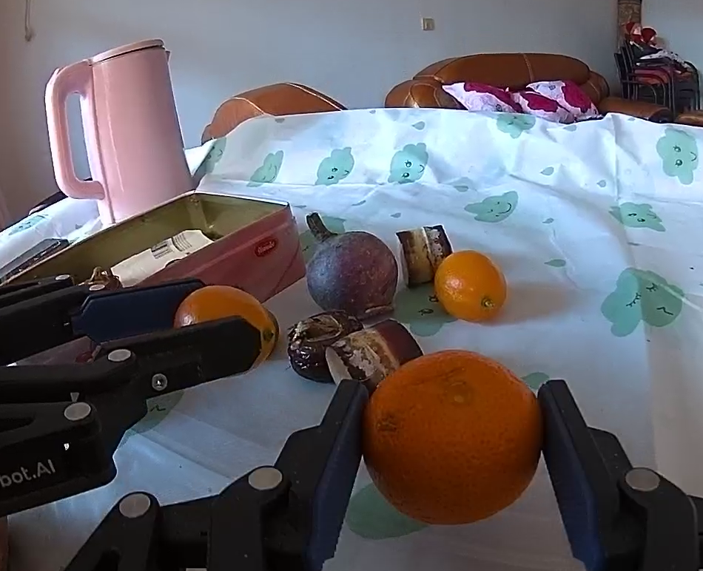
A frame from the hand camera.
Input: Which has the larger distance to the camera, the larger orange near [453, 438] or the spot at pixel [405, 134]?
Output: spot at pixel [405, 134]
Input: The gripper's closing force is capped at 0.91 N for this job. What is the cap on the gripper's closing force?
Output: 0.91 N
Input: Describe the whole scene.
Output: A table covered with a white cloth printed with green smiling clouds holds several fruits, some dark-skinned cut pieces, an open tin and a pink appliance. Black robot grippers reach in from the left and the bottom. Behind the table are brown sofas, one of them with patterned pillows, against a pale wall.
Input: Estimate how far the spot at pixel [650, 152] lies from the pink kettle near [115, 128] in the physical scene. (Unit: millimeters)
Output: 597
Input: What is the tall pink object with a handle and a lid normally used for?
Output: It is normally used for boiling water.
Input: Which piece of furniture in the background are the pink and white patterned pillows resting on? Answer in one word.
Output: Sofa
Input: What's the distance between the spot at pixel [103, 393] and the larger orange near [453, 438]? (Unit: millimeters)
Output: 85
